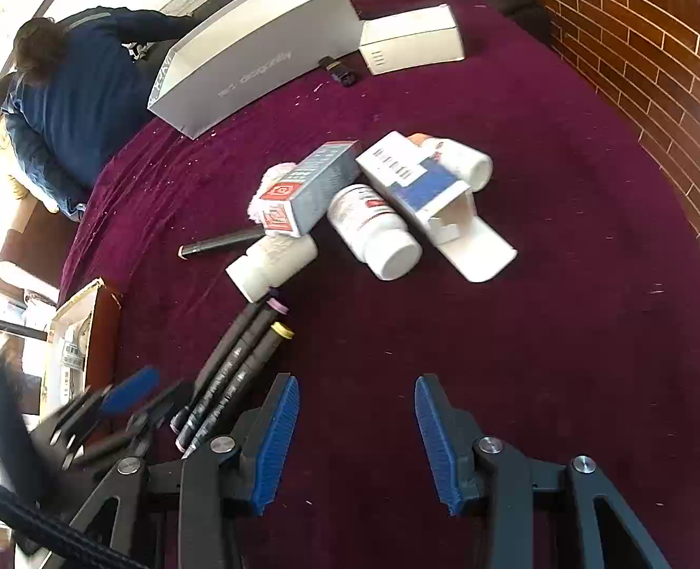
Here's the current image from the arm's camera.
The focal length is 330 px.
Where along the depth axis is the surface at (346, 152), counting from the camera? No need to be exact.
Around 9 in.
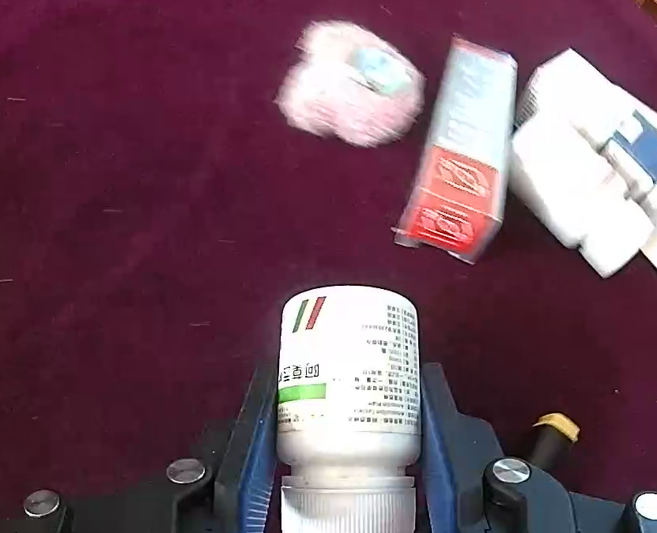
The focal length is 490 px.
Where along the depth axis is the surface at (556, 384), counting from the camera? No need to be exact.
Around 6 in.
